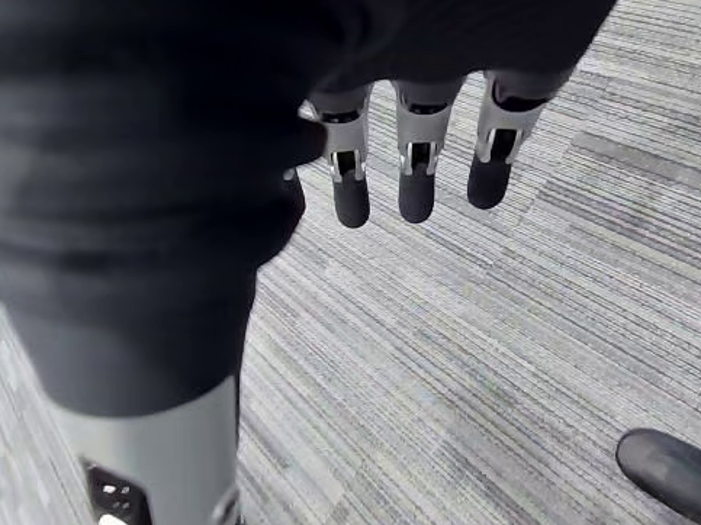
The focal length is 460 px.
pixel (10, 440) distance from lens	38.2 inches.
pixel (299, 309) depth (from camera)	29.6 inches.
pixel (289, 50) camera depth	2.2 inches.
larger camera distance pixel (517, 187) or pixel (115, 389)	Pixel (517, 187).
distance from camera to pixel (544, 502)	20.7 inches.
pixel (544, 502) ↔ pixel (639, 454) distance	4.7 inches.
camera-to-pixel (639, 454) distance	19.1 inches.
